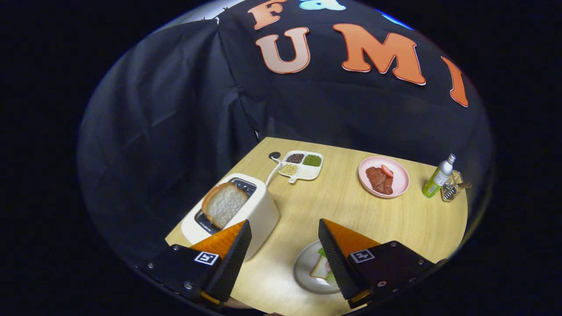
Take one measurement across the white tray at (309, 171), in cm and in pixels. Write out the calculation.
Physical size: about 15.4 cm
Edge pixels: (281, 164), (320, 170)
Size in the image = sqrt((320 - 281)^2 + (170 - 164)^2) = 39 px
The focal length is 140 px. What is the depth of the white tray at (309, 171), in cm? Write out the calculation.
Depth = focal length * physical size / size in the image = 140 * 15.4 / 39 = 55.3 cm
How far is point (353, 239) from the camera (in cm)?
8.8
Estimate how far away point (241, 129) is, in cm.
94.1
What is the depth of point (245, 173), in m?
0.602
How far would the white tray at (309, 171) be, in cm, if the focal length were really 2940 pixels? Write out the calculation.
Depth = focal length * physical size / size in the image = 2940 * 15.4 / 39 = 1160.9 cm
